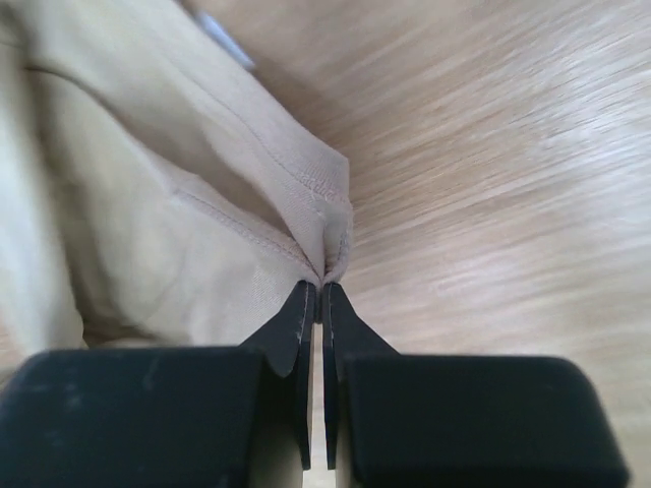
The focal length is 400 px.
1. Measure how far the tan t-shirt at 305,197 and the spot at pixel 184,33 are from each other. Roughly is fine.
85 mm
2. what is distance between the spot at pixel 101,75 and the spot at pixel 287,34
Roughly is fine.
94 mm
3. The spot at pixel 184,33 — depth? Roughly is fine.
165 mm
4. Is the spot at pixel 75,155 or the spot at pixel 385,200 the nearer one?
The spot at pixel 385,200
